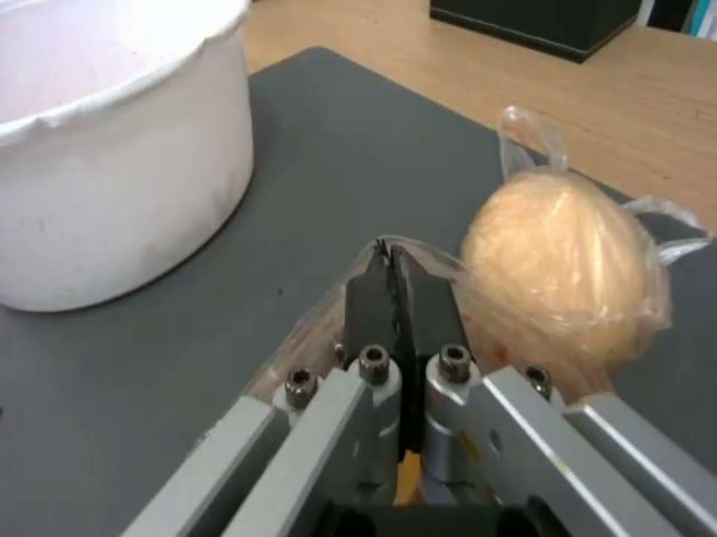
Prompt: quick check: the spot at pixel <60, 326> or the bowl @ <112, 150> closer to cam?
Response: the bowl @ <112, 150>

Prompt: Give the depth of the spot at pixel <503, 227> relative to the camera. Measure in inches.
Response: 6.3 inches

Prompt: Who is nearer to the camera, the spot at pixel <517, 218> or the spot at pixel <157, 208>?
Response: the spot at pixel <517, 218>

Prompt: Camera distance of the spot at pixel <149, 107> in inches?
Response: 6.6 inches

Prompt: Can you tell how far the spot at pixel <393, 195> is from the camera in inches?
Response: 10.2 inches

Prompt: Need depth of the spot at pixel <207, 247> from the camera. Measure in inches.
Response: 9.5 inches

